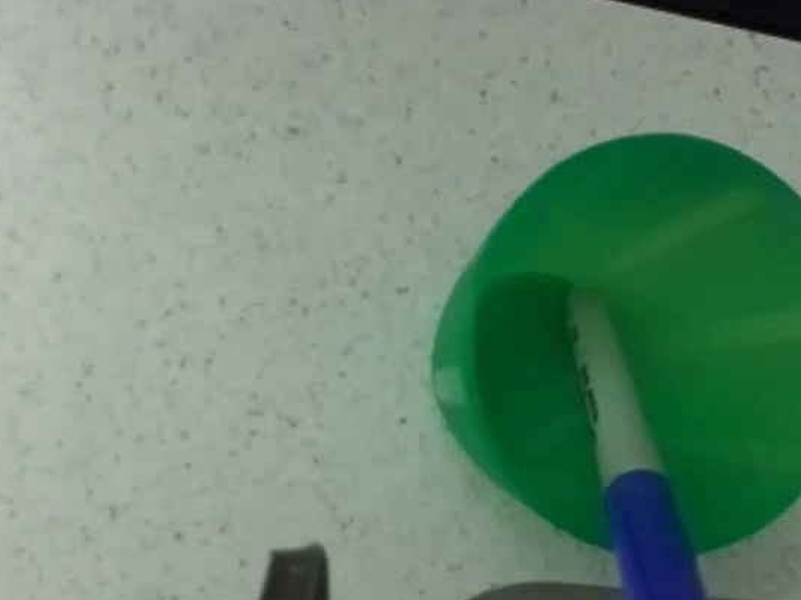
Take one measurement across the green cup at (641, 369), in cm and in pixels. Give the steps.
Real size ≈ 7.7 cm
Opposite edges: (537, 510), (781, 181)
Apparent size = √((781 − 537)² + (510 − 181)²) = 410 px
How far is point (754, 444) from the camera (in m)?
0.221
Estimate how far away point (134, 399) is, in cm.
25.6
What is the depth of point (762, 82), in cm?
28.9
